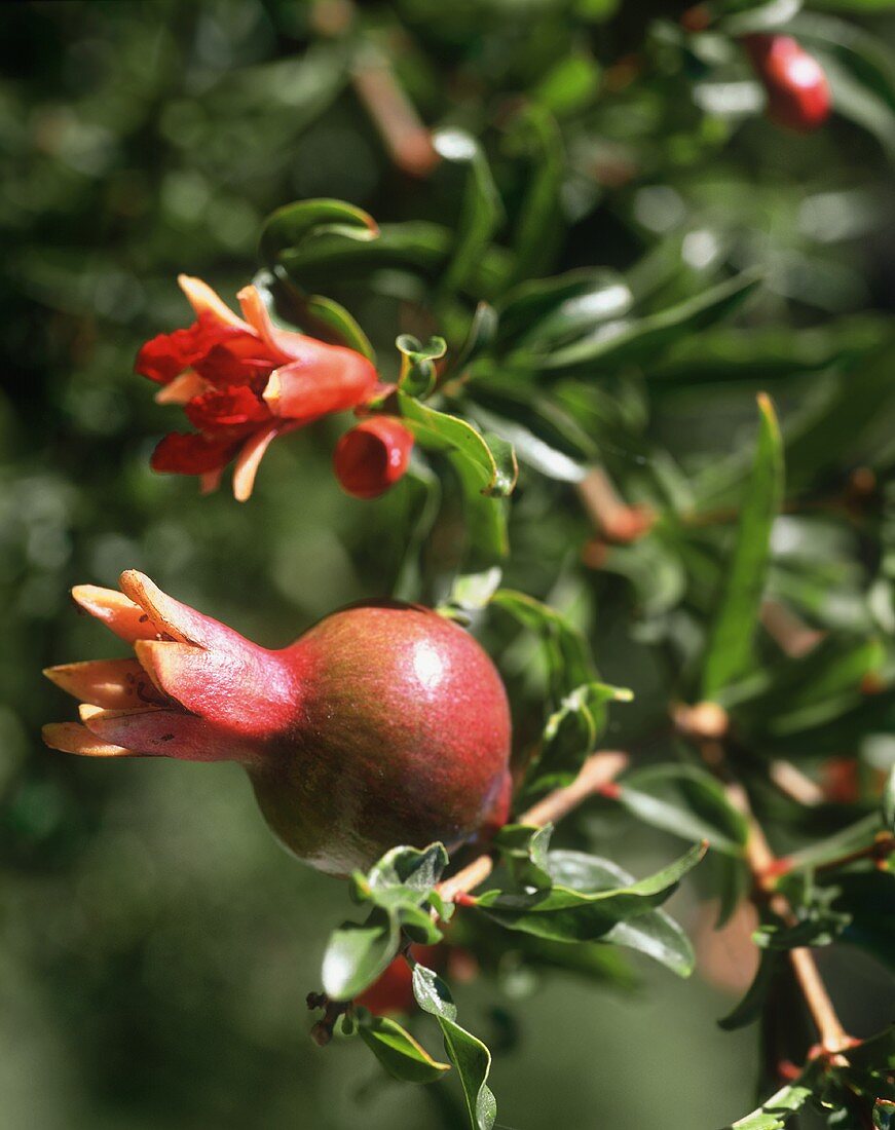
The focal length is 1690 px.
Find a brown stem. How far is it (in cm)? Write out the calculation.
Location: (786, 914)
Edge pixels: (714, 752), (838, 1052)
Size in pixels = √((838 − 714)² + (1052 − 752)²) = 325 px
True size ≈ 5.1 cm
Distance from the camera = focal length × true size / size in pixels = 1690 × 5.1 / 325 = 26.5 cm
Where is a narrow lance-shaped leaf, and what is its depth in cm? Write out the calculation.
Location: (747, 562)
Edge pixels: (711, 698), (768, 397)
Size in pixels = √((768 − 711)² + (698 − 397)²) = 306 px
True size ≈ 5.4 cm
Distance from the camera = focal length × true size / size in pixels = 1690 × 5.4 / 306 = 29.8 cm
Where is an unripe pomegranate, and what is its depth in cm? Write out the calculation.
Location: (308, 720)
Edge pixels: (51, 669), (506, 764)
Size in pixels = √((506 − 51)² + (764 − 669)²) = 465 px
True size ≈ 6.4 cm
Distance from the camera = focal length × true size / size in pixels = 1690 × 6.4 / 465 = 23.3 cm
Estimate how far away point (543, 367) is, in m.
0.28
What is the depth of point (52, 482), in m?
0.37
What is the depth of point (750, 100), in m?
0.33
